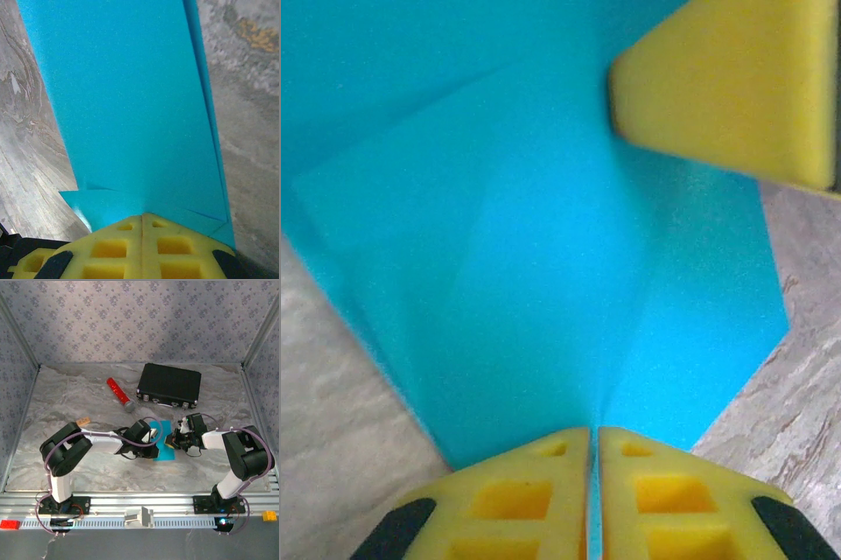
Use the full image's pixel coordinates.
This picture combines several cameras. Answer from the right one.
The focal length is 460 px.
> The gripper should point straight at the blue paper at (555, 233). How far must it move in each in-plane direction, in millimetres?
7 mm to the left and 43 mm up should do it.
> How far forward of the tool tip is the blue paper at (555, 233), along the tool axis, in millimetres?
Estimated 11 mm.
